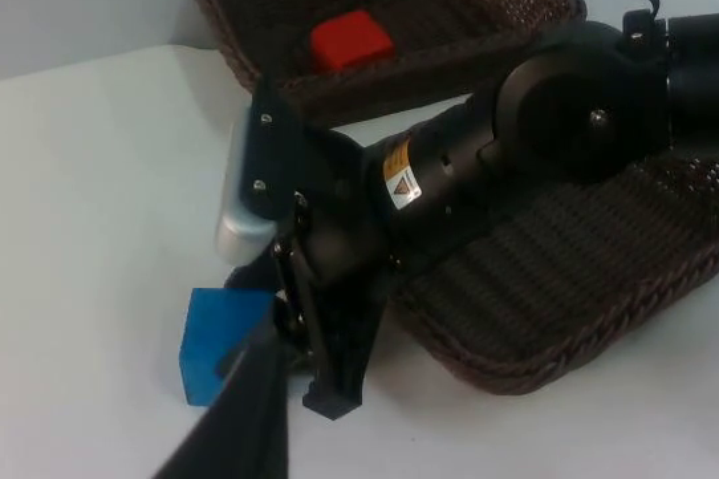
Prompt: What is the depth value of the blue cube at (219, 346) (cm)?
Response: That's 44.1 centimetres.

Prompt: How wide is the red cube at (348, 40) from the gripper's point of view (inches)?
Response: The red cube at (348, 40): about 2.3 inches.

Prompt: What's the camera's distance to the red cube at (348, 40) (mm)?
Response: Approximately 632 millimetres.

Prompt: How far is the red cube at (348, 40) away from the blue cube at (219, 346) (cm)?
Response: About 28.6 centimetres.

